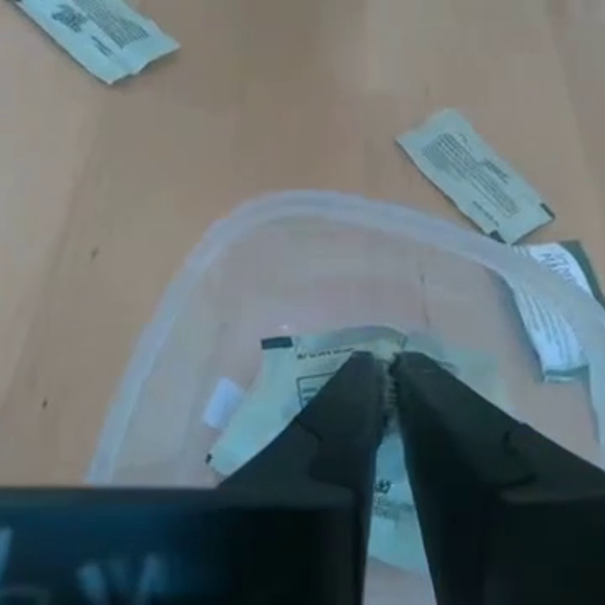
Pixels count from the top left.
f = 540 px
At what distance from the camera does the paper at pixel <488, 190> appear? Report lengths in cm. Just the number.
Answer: 20.2
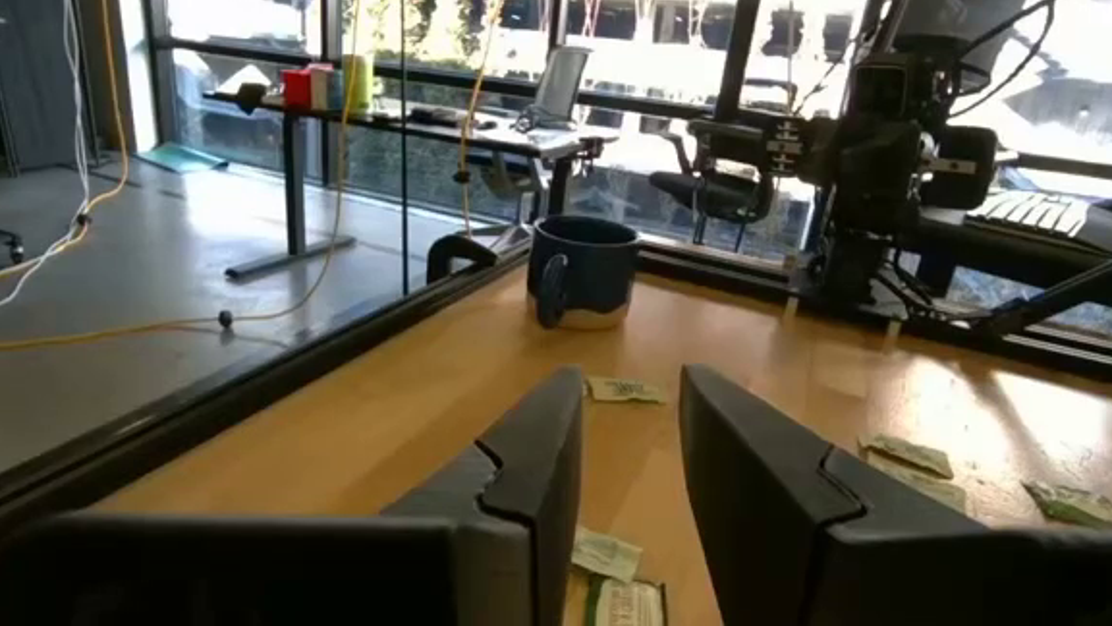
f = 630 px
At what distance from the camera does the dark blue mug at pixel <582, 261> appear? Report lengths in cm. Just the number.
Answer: 56.7
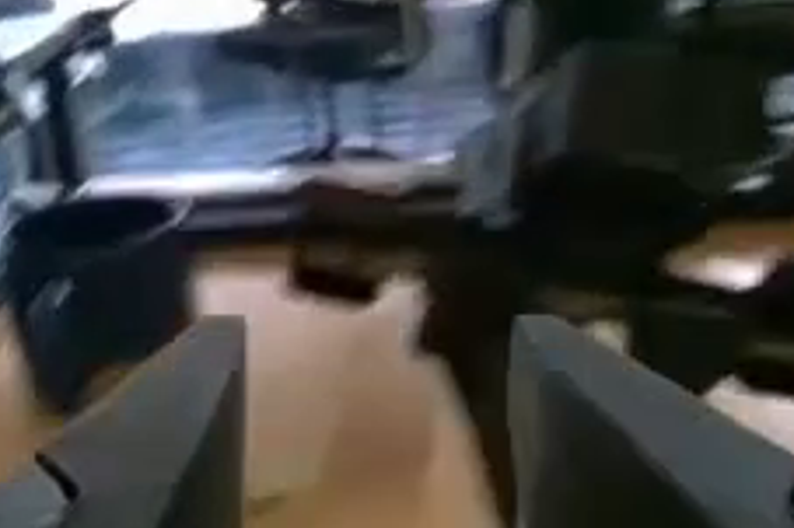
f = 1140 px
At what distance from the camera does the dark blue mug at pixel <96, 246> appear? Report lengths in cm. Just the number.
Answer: 57.9
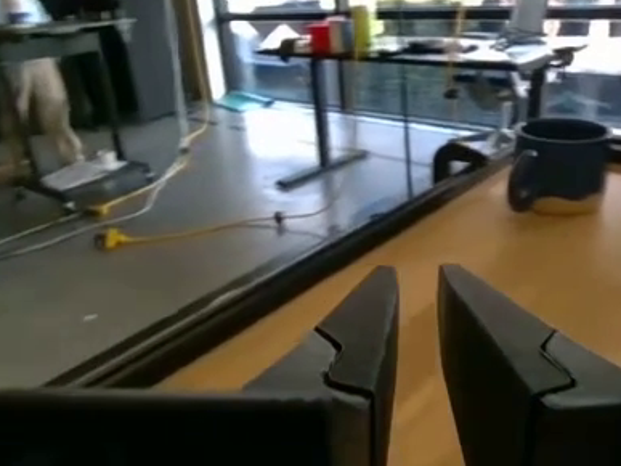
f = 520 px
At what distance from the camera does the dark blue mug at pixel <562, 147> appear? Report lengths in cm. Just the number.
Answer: 54.2
